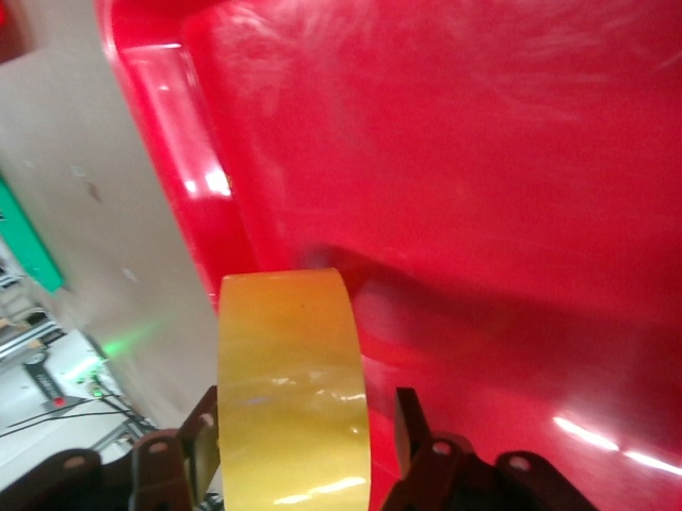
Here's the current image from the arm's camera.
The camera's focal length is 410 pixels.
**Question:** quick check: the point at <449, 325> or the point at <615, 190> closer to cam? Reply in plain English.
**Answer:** It's the point at <615, 190>.

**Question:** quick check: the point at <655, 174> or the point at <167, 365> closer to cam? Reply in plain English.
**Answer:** It's the point at <655, 174>.

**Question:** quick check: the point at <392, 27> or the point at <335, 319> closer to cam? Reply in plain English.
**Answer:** It's the point at <392, 27>.

